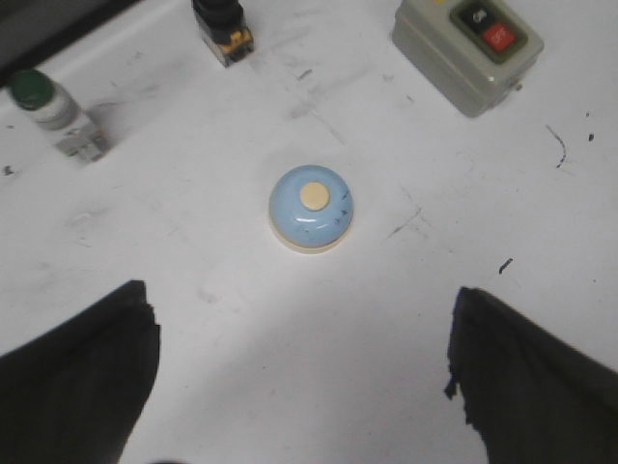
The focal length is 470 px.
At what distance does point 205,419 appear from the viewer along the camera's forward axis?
0.309 metres

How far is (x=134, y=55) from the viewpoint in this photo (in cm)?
37.9

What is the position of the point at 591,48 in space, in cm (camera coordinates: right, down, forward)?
(23.7, -13.6, 40.2)

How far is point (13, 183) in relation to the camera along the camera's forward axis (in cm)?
34.6

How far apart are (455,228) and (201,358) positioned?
203mm

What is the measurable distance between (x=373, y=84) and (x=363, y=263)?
0.146m

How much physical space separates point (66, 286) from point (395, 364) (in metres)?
0.232

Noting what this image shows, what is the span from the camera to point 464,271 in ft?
1.128

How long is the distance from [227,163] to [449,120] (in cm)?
17.8

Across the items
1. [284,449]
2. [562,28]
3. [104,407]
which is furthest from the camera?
[562,28]

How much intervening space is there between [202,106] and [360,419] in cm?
25.4

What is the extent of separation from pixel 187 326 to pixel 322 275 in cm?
9.9

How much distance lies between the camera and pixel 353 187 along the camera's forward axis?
35.9 cm

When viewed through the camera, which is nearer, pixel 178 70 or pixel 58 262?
pixel 58 262

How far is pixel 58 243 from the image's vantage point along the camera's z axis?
13.21 inches

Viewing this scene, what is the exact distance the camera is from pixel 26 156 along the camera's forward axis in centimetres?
35.2

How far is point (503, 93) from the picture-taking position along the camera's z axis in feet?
1.176

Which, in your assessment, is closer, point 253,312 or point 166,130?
point 253,312

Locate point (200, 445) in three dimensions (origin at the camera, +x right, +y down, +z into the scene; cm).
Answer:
(-7.0, 14.9, 30.4)

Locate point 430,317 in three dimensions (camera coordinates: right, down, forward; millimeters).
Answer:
(84, 75, 333)

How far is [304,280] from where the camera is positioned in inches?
13.25

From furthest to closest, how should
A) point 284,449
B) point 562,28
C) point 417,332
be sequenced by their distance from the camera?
point 562,28 → point 417,332 → point 284,449

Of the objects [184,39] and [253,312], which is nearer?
[253,312]
